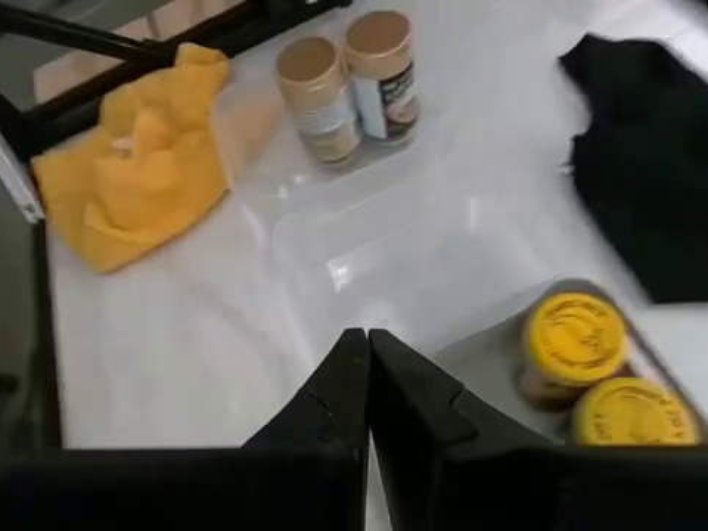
Need to know the nearer one: point 634,272 or point 356,232.
point 634,272
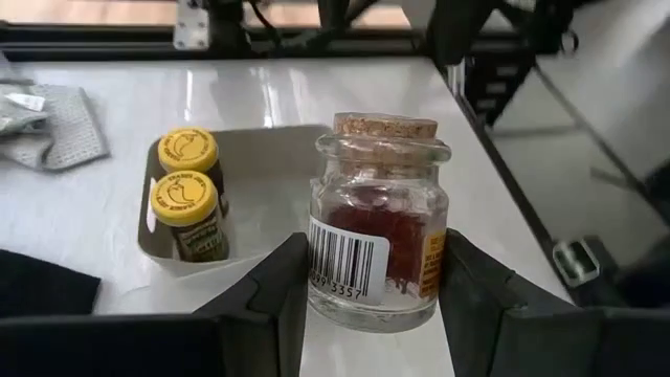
Need to know the nearer one: point 82,250 or point 183,198.
point 183,198
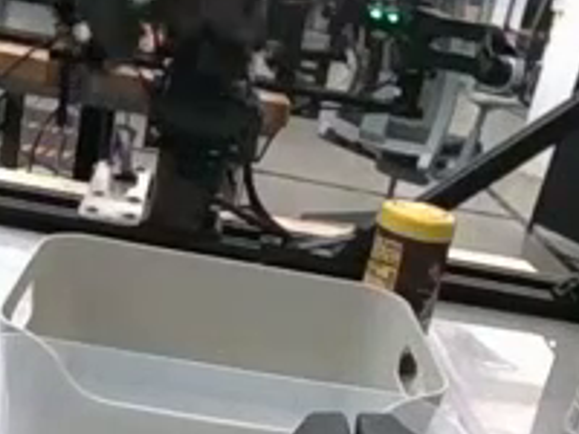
Need to know the nearer one: point 348,270 or point 435,386.
point 435,386
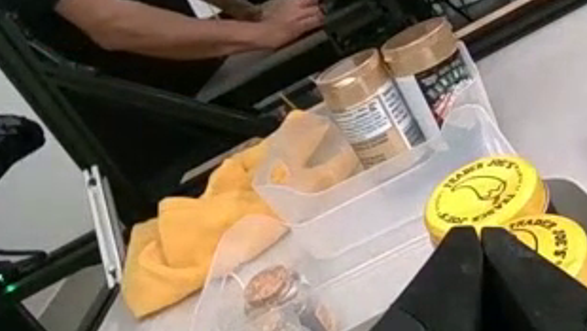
Need to know the nearer one: point 570,106 or point 235,76.
point 570,106
